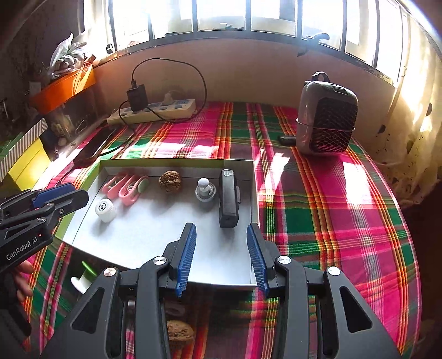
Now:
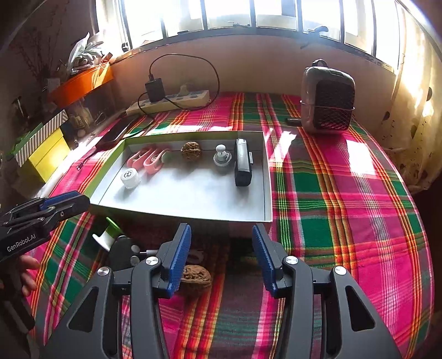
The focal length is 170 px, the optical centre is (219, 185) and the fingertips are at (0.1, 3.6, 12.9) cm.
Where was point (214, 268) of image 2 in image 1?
[196, 323]
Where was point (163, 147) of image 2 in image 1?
[140, 174]
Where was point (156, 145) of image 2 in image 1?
[133, 170]
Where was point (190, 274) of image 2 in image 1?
[172, 333]
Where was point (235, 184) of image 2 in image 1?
[219, 226]
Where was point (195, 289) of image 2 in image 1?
[178, 344]
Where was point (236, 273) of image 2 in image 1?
[220, 325]
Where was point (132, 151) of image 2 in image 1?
[109, 174]
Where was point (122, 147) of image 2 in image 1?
[97, 170]
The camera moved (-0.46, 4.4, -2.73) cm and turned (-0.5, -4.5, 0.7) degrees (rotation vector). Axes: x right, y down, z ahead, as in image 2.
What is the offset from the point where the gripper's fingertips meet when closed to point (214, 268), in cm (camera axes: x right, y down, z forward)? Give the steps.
Match in image 1: (196, 323)
Lens distortion: too large to triangulate
Depth ≈ 14.8 cm
Right of the camera ≈ -0.5 cm
Down from the camera ≈ 7.9 cm
From the fingertips = (right, down, depth) - fingertips = (-0.5, 7.9, 14.8) - (0.1, 3.6, 12.9) = (-0.6, 4.3, 1.9) cm
Would closing now pinch that exact spot? no
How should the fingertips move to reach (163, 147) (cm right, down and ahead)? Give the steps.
Match in image 1: (140, 174)
Lens distortion: small
Without the rotation = (140, 174) rotated by (0.5, 4.5, -0.7) degrees = (156, 174)
Disparity in y = 174 - 147 = 27 px
Pixels from centre = 174 - 185 = -11 px
Depth = (focal length * move down - pixels from centre * move ahead) / disparity = (170 * 4.4 - (-11) * (-2.73)) / 27 = (748 - 30.03) / 27 = 717.97 / 27 = 26.6 cm
Right of the camera ≈ -9.4 cm
Down from the camera ≈ -6.2 cm
From the fingertips = (right, down, depth) - fingertips = (-9.4, -6.2, 26.6) - (0.1, 3.6, 12.9) = (-9.5, -9.8, 13.7) cm
Would closing now pinch that exact spot? no
